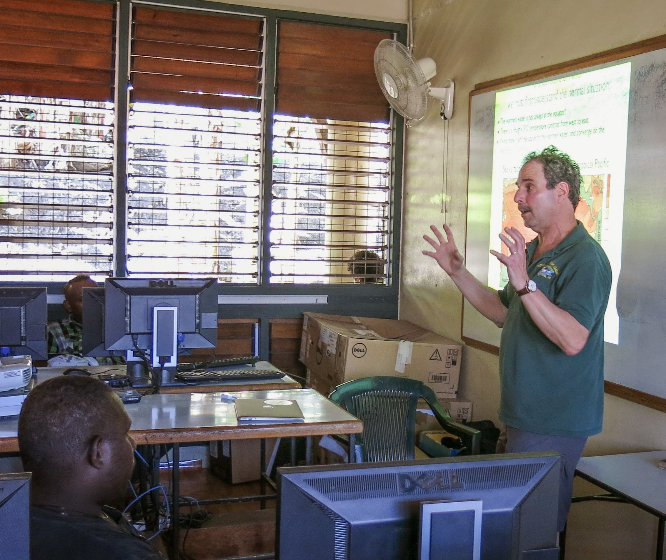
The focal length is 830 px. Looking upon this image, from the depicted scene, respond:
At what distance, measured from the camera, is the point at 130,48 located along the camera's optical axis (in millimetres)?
4958

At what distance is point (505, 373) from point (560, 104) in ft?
4.77

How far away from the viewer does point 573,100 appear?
359 cm

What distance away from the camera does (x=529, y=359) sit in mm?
2702

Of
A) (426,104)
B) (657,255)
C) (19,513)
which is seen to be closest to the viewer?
(19,513)

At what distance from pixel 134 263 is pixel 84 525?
141 inches

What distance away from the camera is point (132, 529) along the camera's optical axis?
177 cm

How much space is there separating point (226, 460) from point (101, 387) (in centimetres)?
280

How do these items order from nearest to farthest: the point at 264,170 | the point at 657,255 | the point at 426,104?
the point at 657,255 < the point at 426,104 < the point at 264,170

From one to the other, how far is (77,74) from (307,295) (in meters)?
1.92

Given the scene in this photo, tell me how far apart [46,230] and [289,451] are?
6.30 ft

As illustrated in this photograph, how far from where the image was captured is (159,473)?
4338 millimetres

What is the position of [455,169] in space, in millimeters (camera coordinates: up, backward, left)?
(624, -4714, -693)

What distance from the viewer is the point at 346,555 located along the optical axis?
1281 mm

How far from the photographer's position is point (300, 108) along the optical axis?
5312mm

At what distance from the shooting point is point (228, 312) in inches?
205

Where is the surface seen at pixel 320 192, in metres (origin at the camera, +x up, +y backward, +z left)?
(0.56, -5.39, 0.08)

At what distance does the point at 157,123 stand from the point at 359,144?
1.31 metres

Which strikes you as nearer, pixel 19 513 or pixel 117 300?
pixel 19 513

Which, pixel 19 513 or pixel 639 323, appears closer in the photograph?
pixel 19 513

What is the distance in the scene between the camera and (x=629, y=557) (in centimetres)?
320

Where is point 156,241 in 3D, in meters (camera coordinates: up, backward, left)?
(0.23, -5.07, 1.08)

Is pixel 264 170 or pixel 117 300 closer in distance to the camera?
pixel 117 300
